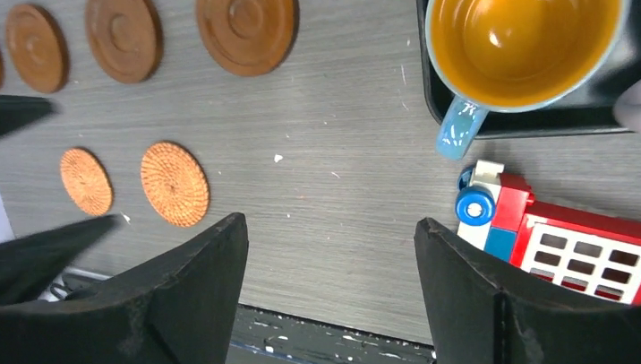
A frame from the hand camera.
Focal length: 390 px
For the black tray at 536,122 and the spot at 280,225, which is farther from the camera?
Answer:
the spot at 280,225
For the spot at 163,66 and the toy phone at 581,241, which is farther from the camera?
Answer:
the spot at 163,66
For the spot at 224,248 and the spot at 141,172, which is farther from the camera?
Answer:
the spot at 141,172
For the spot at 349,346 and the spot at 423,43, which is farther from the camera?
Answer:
the spot at 349,346
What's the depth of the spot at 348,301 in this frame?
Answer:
about 41.9 centimeters
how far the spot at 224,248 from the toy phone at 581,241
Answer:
about 24.8 centimeters
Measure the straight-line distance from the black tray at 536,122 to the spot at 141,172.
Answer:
about 44.3 centimeters
